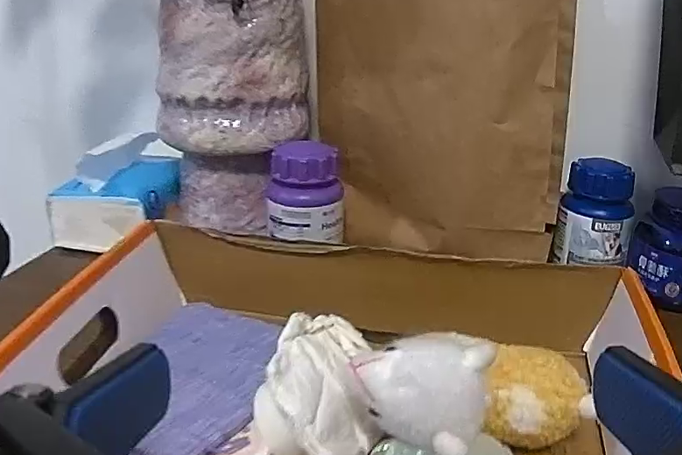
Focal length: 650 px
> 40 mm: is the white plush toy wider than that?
yes
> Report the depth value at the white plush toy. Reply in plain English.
Approximately 258 mm.
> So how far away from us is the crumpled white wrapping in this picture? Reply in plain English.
About 296 mm.
